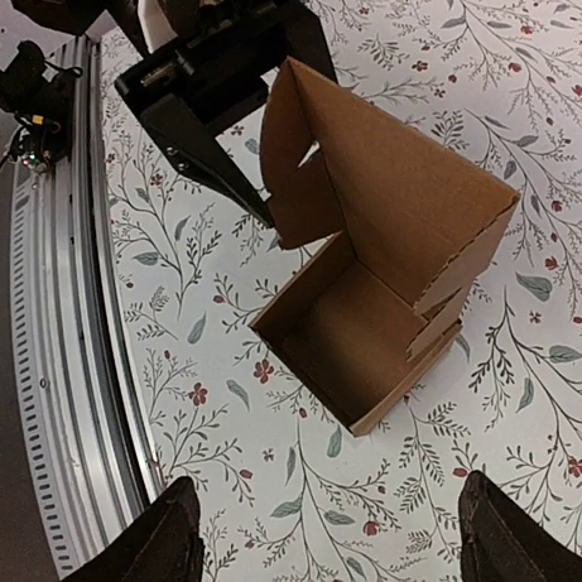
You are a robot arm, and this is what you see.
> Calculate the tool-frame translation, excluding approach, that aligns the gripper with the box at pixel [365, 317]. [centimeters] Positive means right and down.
(3.3, 8.5)
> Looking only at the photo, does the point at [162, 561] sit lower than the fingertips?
yes
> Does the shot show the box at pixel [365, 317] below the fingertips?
no
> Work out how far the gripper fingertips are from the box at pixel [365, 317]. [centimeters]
25.0
